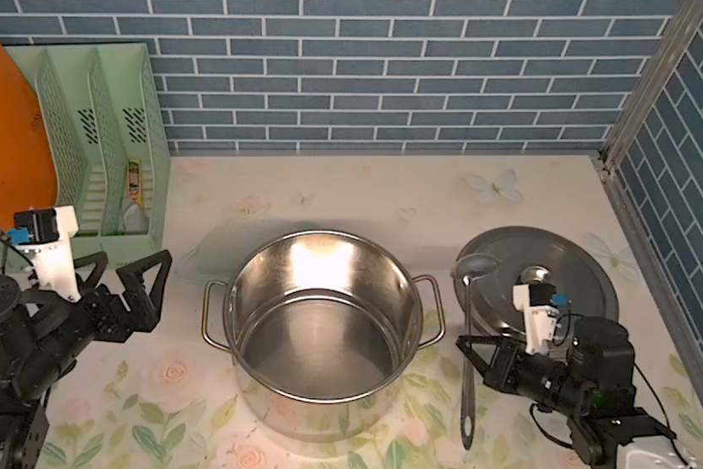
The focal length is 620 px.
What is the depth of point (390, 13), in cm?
102.7
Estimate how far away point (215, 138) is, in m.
1.24
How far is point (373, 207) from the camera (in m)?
1.15
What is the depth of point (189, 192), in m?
1.17
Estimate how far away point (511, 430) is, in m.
0.89
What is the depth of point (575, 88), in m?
1.16
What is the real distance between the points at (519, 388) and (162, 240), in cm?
62.9
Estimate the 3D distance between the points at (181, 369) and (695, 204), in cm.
87.9
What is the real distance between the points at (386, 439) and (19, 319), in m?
0.57
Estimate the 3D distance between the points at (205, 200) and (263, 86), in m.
0.24
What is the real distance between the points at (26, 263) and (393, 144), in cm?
83.5
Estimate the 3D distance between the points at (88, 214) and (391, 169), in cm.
57.9
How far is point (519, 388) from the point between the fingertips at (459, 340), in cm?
11.1
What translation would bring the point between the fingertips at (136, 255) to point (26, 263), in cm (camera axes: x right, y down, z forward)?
-7.0, -0.1, -11.8
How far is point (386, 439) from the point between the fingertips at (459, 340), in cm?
17.4
